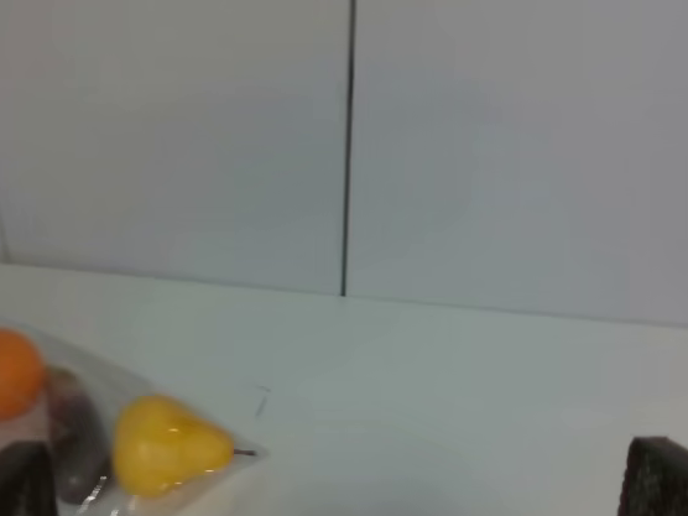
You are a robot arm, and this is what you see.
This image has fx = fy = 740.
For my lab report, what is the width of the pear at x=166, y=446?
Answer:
7.4cm wide.
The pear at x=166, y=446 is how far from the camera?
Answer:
Roughly 54.1cm.
